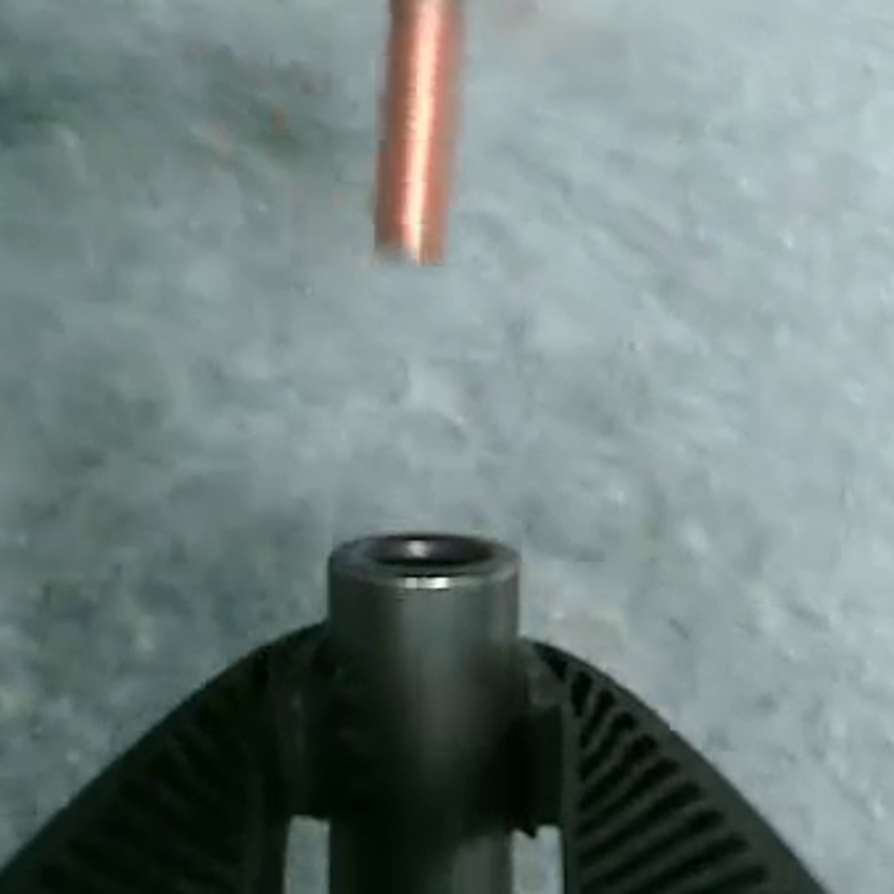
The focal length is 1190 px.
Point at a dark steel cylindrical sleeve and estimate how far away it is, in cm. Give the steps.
Location: (425, 647)
Edges: (339, 736), (508, 734)
Size in pixels = √((508 − 339)² + (736 − 734)²) = 169 px
Real size ≈ 1.6 cm
Distance = focal length × real size / size in pixels = 1190 × 1.6 / 169 = 11.3 cm
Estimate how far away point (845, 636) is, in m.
0.25
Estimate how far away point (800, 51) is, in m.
0.39
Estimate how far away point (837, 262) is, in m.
0.33
